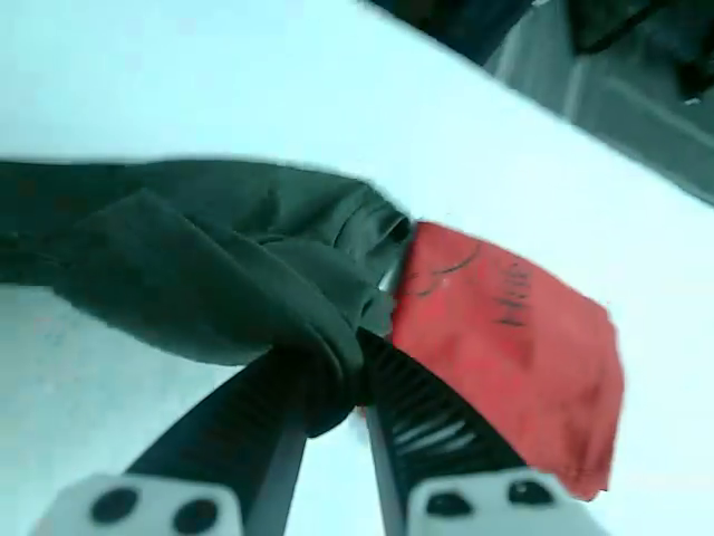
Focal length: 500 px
Input: Report the depth value at pixel (x=218, y=91). Use millimeters. A rough figure will do.
Output: approximately 335 millimetres
Input: farther from camera: pixel (x=648, y=277) or pixel (x=436, y=242)?
Output: pixel (x=648, y=277)
Input: What distance separates pixel (x=55, y=127) from pixel (x=662, y=104)? Use millimeters. A rough figure will do.
Output: approximately 1712 millimetres
Input: depth from camera for pixel (x=55, y=127)
Use millimeters. A rough figure will do.
Output: approximately 295 millimetres
Input: What's farther from the viewpoint: pixel (x=357, y=42) or pixel (x=662, y=104)?
Output: pixel (x=662, y=104)
